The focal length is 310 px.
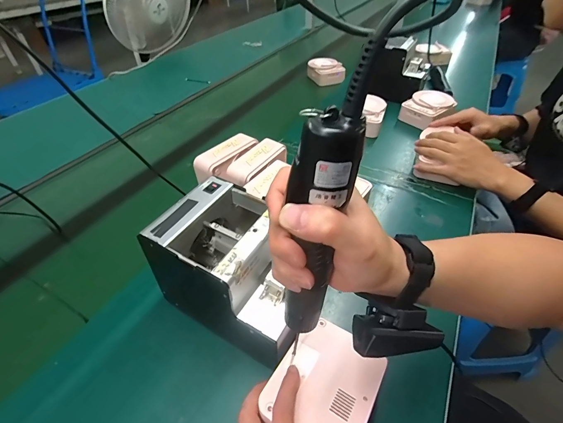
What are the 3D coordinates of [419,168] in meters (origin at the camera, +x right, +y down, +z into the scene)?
(0.281, -0.088, 0.624)

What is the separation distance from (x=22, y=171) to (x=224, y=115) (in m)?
0.56

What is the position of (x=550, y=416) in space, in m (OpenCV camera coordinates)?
(0.873, 0.662, 0.991)

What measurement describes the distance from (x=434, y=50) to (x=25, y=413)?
1390mm

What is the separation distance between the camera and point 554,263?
0.28 meters

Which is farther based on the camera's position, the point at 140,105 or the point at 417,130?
the point at 140,105

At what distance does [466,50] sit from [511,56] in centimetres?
26.9

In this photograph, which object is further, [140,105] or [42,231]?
[140,105]

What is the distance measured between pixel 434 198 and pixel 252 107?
0.72 m

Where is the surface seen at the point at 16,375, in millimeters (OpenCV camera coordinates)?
(-329, 204, 379)

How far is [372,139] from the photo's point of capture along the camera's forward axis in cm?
75.9

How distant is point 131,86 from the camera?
45.94 inches

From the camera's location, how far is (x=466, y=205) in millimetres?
586

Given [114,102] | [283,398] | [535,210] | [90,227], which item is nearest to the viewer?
[283,398]

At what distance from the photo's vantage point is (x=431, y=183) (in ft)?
2.09

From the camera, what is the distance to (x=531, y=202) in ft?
1.76

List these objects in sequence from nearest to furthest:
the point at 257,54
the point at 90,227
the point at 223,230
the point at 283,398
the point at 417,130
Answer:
the point at 283,398 < the point at 223,230 < the point at 90,227 < the point at 417,130 < the point at 257,54

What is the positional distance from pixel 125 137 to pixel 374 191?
0.65 meters

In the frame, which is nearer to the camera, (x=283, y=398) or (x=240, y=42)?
(x=283, y=398)

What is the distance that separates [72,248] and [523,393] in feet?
4.52

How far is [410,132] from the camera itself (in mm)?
812

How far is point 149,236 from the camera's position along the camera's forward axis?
330 mm

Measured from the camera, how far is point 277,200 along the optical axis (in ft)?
0.72
